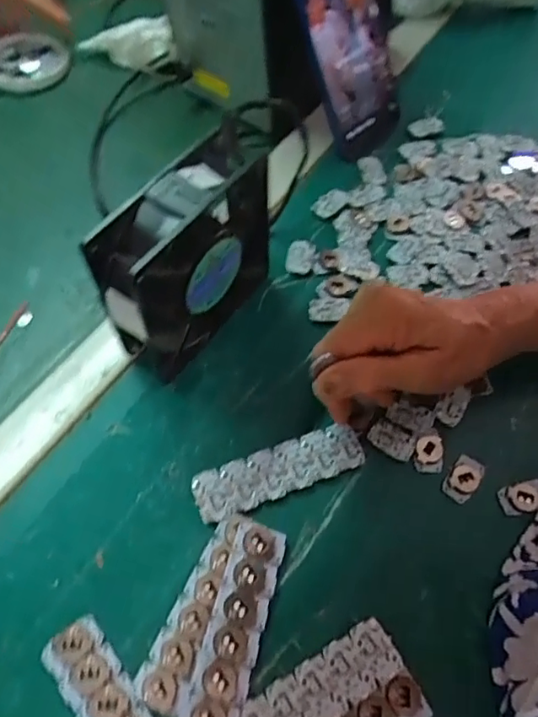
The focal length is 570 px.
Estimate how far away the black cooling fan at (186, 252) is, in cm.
36.3
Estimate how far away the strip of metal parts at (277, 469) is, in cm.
35.8
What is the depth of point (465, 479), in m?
0.357
